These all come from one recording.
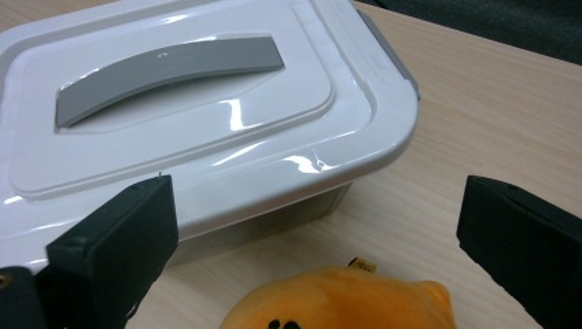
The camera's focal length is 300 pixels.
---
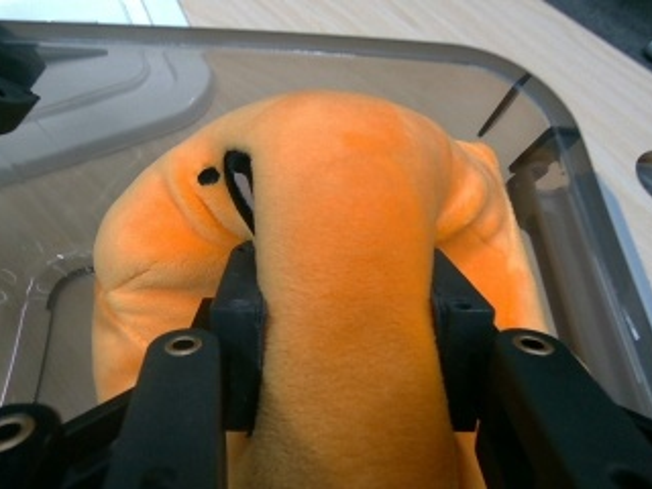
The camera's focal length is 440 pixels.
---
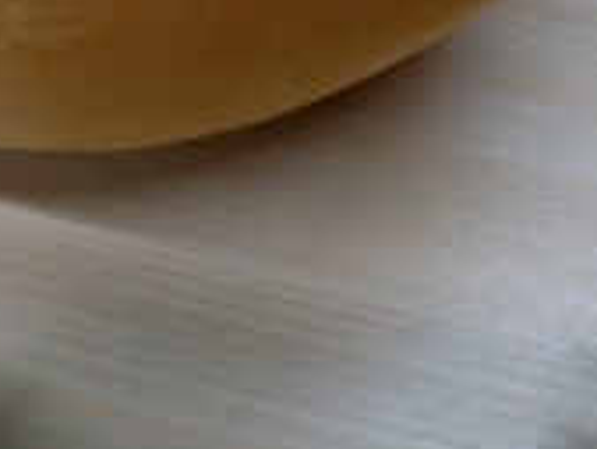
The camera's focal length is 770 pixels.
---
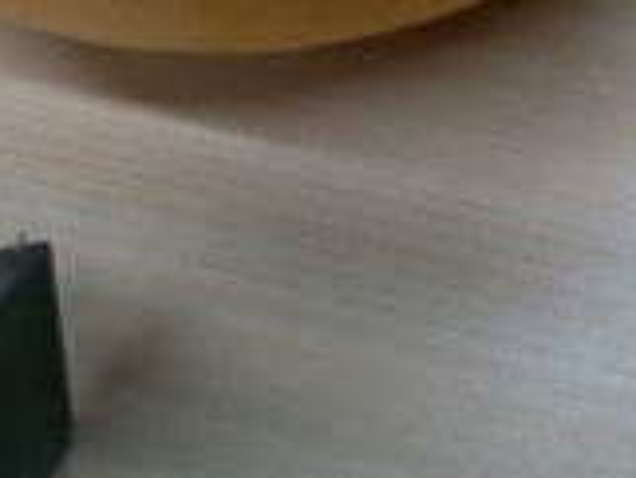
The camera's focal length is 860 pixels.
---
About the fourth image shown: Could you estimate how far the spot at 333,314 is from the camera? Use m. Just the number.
0.107
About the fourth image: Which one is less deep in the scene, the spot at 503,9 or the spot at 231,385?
spot at 231,385
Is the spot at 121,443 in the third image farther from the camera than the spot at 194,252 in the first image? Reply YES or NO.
NO
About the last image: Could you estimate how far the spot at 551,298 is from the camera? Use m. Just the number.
0.106
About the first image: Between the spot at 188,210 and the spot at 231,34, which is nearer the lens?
spot at 188,210
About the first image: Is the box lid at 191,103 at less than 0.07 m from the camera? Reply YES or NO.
NO
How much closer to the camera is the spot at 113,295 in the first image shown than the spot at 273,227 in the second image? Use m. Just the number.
0.021
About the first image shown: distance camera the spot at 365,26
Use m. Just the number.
0.179
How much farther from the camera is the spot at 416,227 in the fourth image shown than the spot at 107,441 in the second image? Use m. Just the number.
0.048
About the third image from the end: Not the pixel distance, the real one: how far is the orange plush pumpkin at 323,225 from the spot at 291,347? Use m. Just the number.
0.022
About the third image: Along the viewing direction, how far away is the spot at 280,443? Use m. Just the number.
0.101
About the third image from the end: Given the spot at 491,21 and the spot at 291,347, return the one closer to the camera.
spot at 291,347
